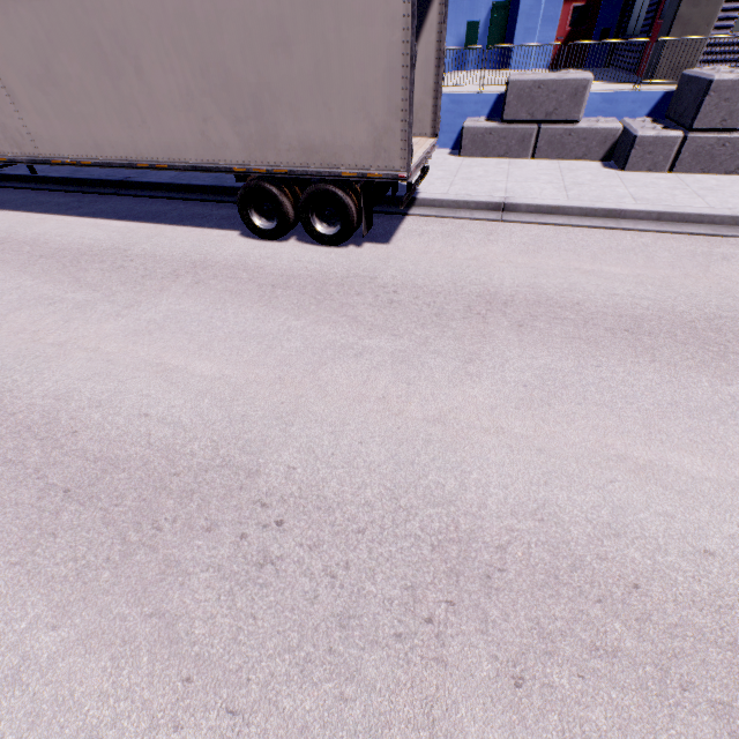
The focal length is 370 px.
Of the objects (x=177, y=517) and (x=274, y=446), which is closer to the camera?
(x=177, y=517)

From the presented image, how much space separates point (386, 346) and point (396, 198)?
5113 mm

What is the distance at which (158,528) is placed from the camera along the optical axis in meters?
2.95

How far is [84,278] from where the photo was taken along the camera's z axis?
20.7 ft

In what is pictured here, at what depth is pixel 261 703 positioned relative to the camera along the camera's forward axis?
2.14 meters

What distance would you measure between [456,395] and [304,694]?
2736mm

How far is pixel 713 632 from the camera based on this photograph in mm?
2312

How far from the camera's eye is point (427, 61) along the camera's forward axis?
22.5 feet

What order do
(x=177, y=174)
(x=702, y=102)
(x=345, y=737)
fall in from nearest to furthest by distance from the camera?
(x=345, y=737)
(x=702, y=102)
(x=177, y=174)

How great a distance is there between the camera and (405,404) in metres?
3.86

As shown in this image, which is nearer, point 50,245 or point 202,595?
point 202,595

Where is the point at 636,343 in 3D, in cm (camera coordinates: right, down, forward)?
(324, -31, 447)

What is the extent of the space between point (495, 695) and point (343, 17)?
275 inches

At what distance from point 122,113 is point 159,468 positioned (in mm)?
6599

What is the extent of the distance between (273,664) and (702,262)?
309 inches

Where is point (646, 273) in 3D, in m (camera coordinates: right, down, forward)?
(4.32, -1.50, 5.77)

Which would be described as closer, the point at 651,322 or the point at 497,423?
the point at 497,423

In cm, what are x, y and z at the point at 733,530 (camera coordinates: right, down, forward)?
(274, 121, 278)

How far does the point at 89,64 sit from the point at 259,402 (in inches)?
263

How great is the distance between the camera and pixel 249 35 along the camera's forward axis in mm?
5152

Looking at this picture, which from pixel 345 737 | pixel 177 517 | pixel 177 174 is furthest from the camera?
pixel 177 174

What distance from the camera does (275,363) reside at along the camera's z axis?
4.45 m

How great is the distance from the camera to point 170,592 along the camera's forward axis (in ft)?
8.51
